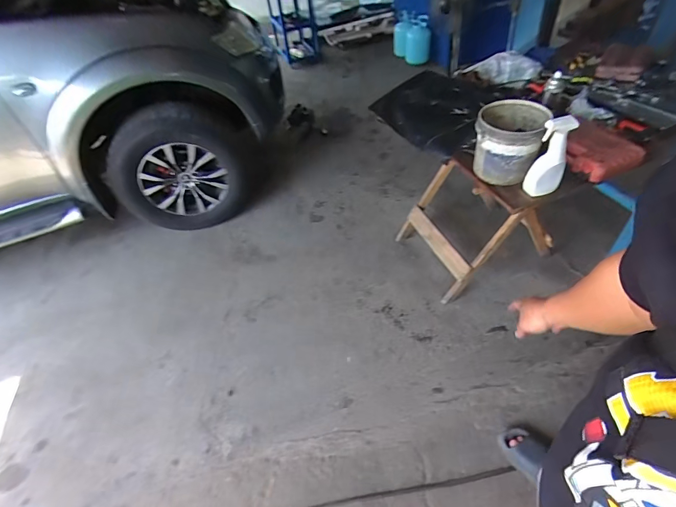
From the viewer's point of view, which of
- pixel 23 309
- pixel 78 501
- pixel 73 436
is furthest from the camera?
pixel 23 309

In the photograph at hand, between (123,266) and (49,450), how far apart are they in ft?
2.938

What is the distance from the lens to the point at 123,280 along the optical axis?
1.982 metres

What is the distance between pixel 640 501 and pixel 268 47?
1977 mm

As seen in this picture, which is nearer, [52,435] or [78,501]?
[78,501]

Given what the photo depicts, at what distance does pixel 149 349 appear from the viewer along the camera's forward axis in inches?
66.49

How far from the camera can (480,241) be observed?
1.899 meters

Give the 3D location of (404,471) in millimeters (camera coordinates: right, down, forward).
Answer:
(235, 766, 1255)

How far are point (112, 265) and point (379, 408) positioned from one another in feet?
5.182

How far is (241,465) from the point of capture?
1.324 metres

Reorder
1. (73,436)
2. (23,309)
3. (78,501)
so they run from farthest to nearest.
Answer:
(23,309) > (73,436) > (78,501)

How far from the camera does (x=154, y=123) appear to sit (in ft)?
5.009

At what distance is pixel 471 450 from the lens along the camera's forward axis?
127.6 centimetres

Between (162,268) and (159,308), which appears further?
(162,268)

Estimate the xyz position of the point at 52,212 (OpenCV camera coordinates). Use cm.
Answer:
(-135.2, -19.2, 170.0)

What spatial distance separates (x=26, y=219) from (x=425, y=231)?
1.906 meters

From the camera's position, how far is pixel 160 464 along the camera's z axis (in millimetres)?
1345

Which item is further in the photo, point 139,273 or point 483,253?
point 139,273

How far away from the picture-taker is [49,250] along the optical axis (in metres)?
1.817

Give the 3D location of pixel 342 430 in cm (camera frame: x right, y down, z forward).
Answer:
(1.8, 68.0, 137.9)

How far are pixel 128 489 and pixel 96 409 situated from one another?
1.304ft

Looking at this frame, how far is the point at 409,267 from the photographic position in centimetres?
190.5

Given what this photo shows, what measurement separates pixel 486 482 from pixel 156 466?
1182 mm
